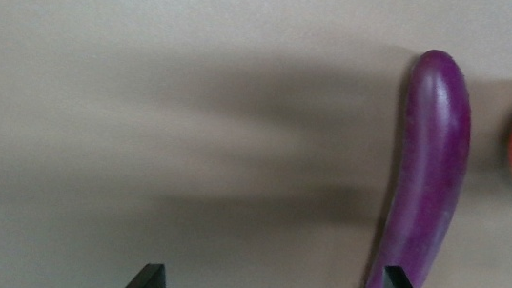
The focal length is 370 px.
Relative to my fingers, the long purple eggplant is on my right.
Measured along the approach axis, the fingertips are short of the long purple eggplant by 0.054 m.
